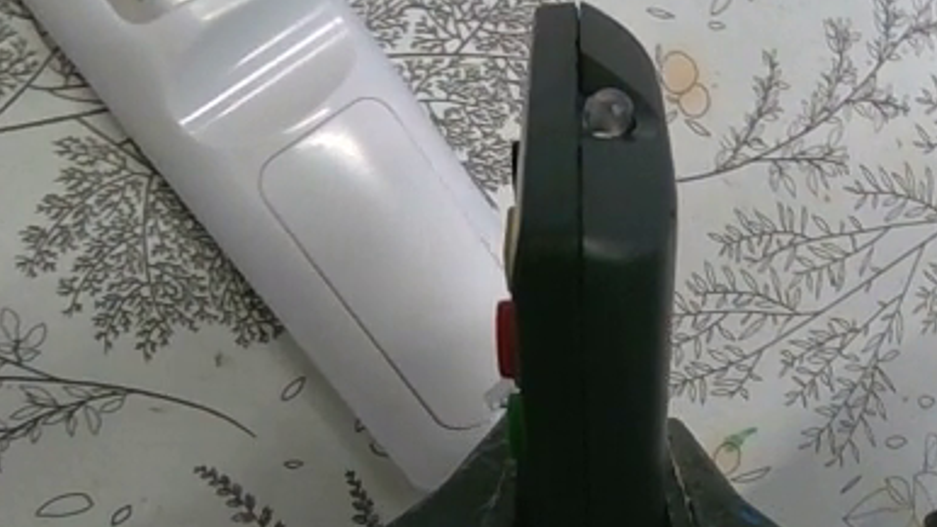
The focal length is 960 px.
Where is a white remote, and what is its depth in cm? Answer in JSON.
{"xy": [263, 166], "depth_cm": 16.0}
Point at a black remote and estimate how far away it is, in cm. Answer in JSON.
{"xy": [593, 263], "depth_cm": 7.2}
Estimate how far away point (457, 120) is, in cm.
19.7
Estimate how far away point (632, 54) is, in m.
0.094
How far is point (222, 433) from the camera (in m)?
0.178
